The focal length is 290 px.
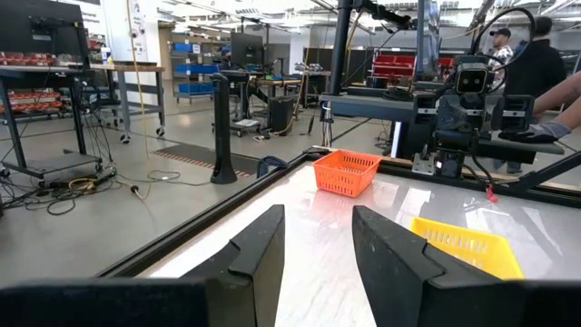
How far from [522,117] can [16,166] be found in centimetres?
352.5

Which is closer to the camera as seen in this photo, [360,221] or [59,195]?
[360,221]

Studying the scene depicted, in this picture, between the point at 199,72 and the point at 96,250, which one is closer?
the point at 96,250

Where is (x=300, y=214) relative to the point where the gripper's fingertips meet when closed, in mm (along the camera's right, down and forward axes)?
(4, 65, 408)

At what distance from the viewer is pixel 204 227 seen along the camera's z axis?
1.522 ft

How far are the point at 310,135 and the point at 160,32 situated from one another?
11.162 feet

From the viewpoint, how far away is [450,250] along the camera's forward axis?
1.287 ft

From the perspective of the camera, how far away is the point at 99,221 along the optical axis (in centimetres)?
212.8

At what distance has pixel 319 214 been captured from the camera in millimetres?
521

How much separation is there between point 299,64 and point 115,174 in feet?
11.628

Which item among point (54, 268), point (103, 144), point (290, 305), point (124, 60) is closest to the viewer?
point (290, 305)

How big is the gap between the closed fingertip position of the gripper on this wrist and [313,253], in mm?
318

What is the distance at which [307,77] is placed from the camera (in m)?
5.583

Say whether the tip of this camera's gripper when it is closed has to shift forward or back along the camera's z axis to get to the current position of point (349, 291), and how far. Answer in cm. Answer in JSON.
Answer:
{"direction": "forward", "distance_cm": 23.4}

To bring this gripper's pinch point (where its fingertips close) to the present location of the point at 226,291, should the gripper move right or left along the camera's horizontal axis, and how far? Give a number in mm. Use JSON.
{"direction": "left", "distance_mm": 20}

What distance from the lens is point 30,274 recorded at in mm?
1562

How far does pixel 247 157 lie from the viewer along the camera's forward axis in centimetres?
379.4

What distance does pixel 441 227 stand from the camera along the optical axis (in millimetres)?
392

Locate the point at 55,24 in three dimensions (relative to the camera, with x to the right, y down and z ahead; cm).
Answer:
(-204.8, -122.2, 251.4)

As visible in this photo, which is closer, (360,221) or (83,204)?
(360,221)

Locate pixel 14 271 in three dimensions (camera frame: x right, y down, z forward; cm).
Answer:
(-152.1, 56.9, 159.1)

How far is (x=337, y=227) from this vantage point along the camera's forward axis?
481 mm

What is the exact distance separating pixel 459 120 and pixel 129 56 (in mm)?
4980

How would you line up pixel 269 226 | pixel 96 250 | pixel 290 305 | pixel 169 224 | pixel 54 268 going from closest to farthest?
pixel 269 226
pixel 290 305
pixel 54 268
pixel 96 250
pixel 169 224

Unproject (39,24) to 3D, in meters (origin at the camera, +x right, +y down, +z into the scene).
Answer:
(-2.135, -1.200, 2.455)

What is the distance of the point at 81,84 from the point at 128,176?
1.055m

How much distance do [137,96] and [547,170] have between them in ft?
17.096
